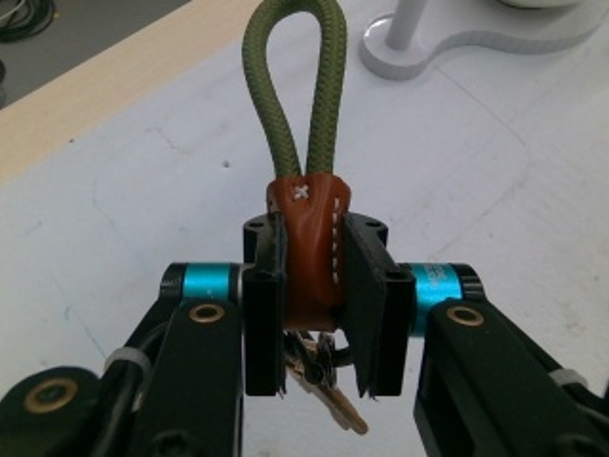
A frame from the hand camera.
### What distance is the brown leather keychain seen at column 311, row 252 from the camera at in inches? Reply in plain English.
3.6 inches, roughly.

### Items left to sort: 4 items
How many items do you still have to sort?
4 items

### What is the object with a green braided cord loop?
A keychain

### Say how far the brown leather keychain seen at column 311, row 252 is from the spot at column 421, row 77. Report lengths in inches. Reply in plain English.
Around 12.0 inches.

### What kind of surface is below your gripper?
A white tabletop with faint marks

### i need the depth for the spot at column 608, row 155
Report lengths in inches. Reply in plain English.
It's roughly 13.2 inches from the lens.

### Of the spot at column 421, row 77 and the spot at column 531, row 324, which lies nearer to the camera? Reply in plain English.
The spot at column 531, row 324.

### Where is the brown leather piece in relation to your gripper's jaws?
Between the two jaws

